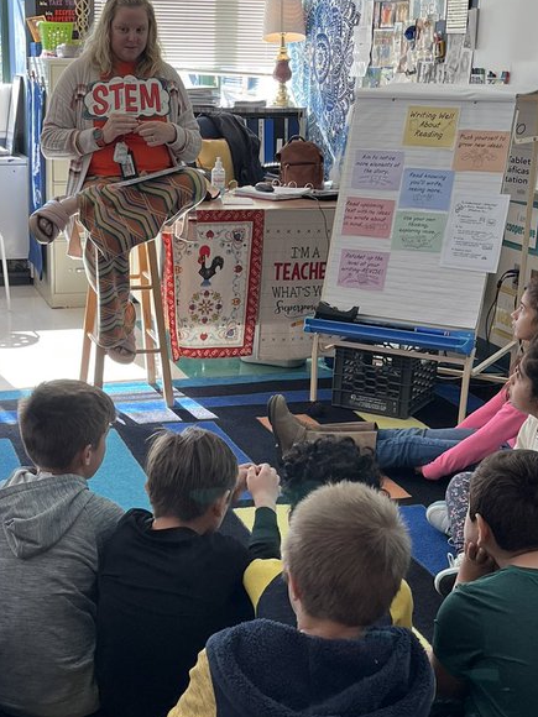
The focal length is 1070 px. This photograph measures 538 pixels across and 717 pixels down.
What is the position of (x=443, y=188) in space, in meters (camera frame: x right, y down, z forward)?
(0.69, -0.68, 4.43)

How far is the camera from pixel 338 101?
257 inches

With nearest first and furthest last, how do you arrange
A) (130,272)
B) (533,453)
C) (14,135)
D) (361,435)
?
(533,453) < (361,435) < (130,272) < (14,135)

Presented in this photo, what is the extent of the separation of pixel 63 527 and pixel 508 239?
347cm

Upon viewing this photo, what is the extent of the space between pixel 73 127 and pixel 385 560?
8.94ft

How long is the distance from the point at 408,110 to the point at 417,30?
1.27 m

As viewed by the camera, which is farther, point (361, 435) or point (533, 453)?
point (361, 435)

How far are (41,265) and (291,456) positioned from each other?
3.85 metres

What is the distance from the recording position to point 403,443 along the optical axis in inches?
150

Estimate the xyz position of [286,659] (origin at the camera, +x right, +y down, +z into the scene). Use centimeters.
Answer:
(2, 42, 148)

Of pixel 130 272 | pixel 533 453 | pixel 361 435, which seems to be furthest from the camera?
pixel 130 272

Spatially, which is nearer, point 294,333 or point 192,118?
point 192,118

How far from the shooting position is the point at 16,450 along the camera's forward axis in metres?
3.84

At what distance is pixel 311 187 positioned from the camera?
5.22 metres

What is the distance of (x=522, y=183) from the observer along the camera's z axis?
191 inches

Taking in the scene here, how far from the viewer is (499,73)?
16.5 ft

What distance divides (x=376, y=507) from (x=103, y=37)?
8.84 ft

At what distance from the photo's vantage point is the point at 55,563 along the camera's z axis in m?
2.18

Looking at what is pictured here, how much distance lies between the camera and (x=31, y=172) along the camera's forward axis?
6412mm

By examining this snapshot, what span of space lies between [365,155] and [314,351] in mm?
861

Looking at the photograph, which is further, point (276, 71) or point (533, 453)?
point (276, 71)

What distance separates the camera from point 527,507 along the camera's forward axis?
6.61 ft

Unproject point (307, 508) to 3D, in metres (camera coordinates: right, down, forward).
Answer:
(0.06, 0.24, 1.71)
